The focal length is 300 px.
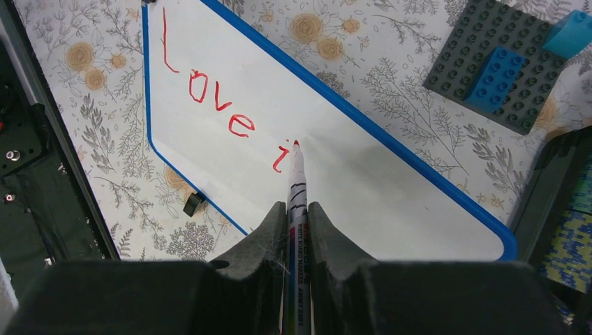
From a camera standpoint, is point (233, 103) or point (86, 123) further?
point (86, 123)

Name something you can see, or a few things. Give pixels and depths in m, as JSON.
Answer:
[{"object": "marker", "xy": [297, 174], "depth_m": 0.160}]

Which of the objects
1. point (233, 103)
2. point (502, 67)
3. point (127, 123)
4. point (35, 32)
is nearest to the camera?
point (233, 103)

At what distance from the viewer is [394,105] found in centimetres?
35.8

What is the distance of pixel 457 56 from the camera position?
13.68 inches

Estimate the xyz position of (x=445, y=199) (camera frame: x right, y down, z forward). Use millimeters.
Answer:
(83, 16, 170)

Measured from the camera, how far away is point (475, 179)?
34.1 cm

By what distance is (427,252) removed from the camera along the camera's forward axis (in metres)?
0.20

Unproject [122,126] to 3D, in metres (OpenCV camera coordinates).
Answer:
(-0.227, -0.057, 0.385)

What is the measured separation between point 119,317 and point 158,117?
308 mm

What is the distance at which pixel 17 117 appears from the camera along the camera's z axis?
39.0cm

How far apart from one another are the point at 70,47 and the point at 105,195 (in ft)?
0.69

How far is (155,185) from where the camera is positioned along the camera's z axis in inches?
14.69

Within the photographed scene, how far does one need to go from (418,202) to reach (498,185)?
219mm

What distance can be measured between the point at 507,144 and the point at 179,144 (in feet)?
1.19

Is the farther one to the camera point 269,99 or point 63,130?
point 63,130

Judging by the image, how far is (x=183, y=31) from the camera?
0.22m

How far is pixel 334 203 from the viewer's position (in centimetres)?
22.6
